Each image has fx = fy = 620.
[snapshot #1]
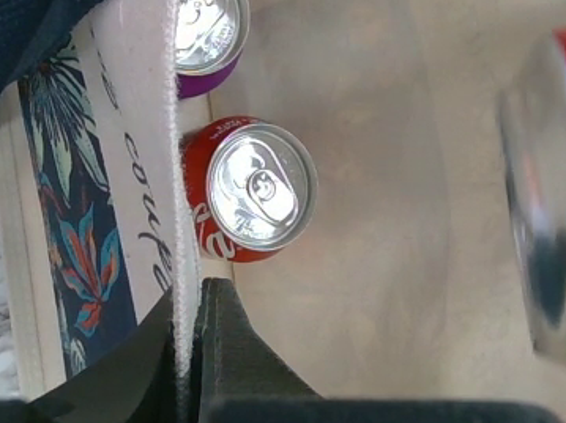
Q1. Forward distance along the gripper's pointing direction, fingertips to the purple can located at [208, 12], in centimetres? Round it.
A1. 15 cm

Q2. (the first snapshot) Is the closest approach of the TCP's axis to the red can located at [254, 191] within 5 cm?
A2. no

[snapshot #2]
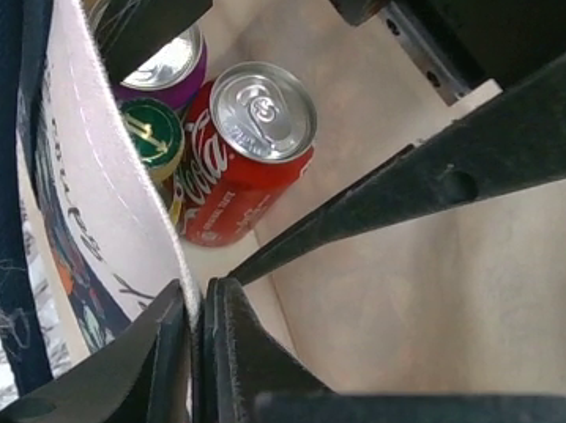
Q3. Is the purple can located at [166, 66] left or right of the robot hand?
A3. left

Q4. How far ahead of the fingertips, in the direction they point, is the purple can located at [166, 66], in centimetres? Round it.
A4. 15 cm

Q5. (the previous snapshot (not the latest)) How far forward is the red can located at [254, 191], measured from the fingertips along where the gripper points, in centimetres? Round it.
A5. 9 cm

